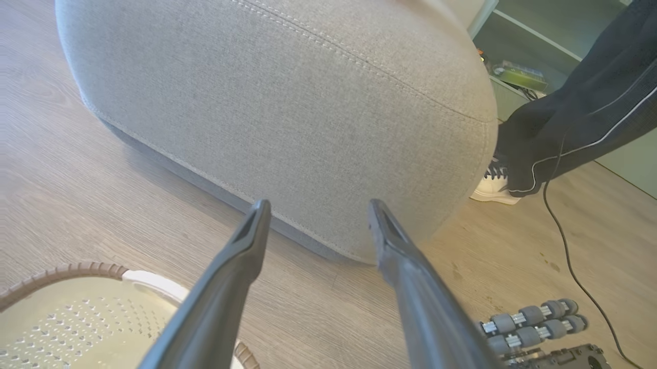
What's the distance from my viewpoint to the spot at pixel column 224, row 179? Reply in plain English. 33.6 cm.
How far away does the dark trouser leg sit from the point where this was shot? Reply in plain English. It's roughly 54.4 cm from the lens.
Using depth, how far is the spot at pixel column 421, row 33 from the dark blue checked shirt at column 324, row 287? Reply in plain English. I don't see a dark blue checked shirt.
